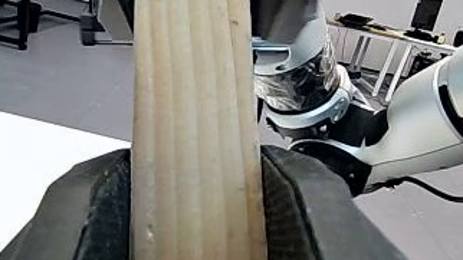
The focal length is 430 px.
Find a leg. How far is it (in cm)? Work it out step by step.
Pixel: (199, 117)
Endpoints: (133, 132), (256, 124)
Apparent size = √((256 - 133)² + (132 - 124)²) = 123 px
True size ≈ 2.7 cm
Depth = focal length · true size / apparent size = 430 · 2.7 / 123 = 9.4 cm
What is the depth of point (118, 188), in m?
0.083
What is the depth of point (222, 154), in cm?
9.1
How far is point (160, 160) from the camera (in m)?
0.091
